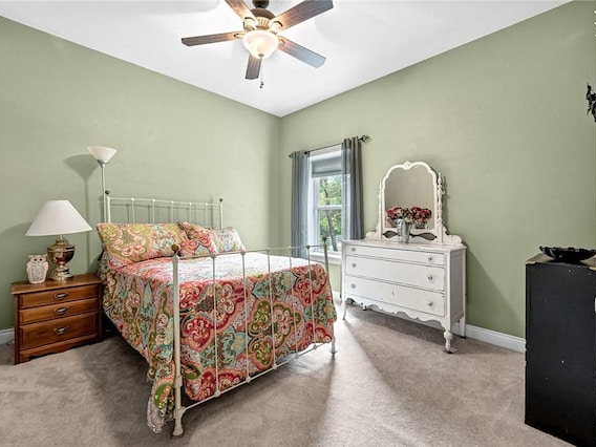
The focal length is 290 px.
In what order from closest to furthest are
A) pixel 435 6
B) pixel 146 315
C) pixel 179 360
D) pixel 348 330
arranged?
pixel 179 360
pixel 146 315
pixel 435 6
pixel 348 330

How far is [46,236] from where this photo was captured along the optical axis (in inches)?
104

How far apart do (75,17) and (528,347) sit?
4068 millimetres

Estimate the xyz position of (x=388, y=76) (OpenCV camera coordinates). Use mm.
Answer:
(1037, -1694, 3354)

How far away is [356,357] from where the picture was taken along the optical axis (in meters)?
2.38

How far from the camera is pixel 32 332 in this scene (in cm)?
219

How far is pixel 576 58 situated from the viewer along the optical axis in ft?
7.43

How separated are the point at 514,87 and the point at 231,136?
318cm

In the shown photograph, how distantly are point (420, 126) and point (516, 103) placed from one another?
0.82m

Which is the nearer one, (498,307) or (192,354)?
(192,354)

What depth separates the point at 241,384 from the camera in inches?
72.4

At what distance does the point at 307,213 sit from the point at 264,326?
8.22ft

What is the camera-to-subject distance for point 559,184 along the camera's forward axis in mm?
2338

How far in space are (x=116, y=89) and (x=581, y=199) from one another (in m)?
4.34

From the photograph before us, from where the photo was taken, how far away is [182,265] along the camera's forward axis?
2282 mm

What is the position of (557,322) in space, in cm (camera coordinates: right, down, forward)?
(133, 51, 152)

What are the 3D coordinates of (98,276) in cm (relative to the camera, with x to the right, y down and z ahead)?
(-191, 51, 271)

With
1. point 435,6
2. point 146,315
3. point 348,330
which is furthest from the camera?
point 348,330

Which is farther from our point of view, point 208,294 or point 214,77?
point 214,77

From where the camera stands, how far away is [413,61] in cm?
310

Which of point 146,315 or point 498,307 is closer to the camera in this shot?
point 146,315

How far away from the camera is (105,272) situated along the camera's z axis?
2.56 metres

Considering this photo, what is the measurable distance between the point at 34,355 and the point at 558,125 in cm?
449
